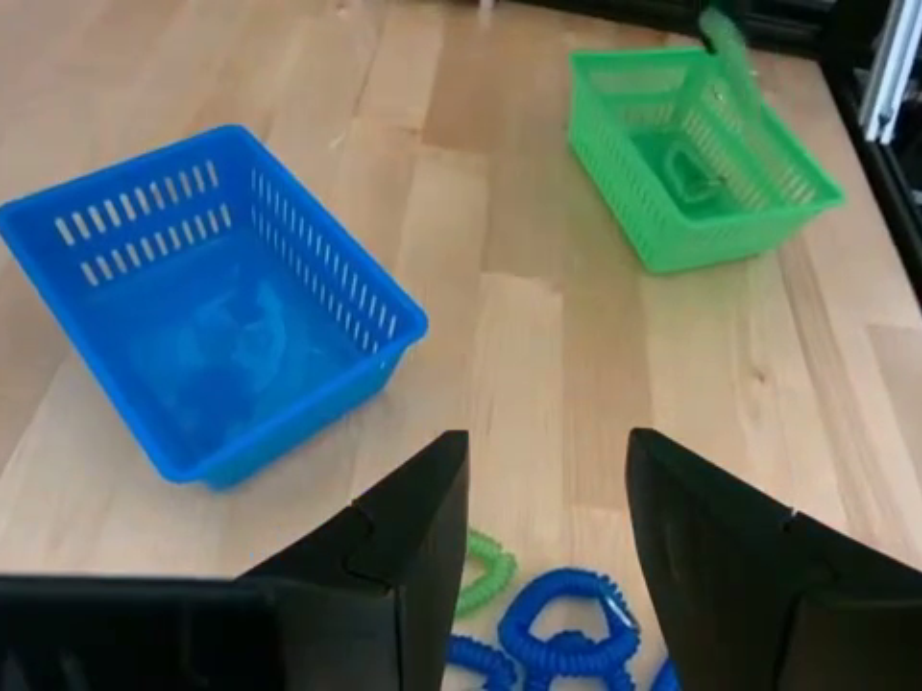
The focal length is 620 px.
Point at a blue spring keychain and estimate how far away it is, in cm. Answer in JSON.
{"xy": [569, 655], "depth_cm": 24.4}
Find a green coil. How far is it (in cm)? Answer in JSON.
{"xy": [483, 549], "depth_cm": 26.7}
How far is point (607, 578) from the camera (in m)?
0.266
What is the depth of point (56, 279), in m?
0.284
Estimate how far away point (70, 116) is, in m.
0.387
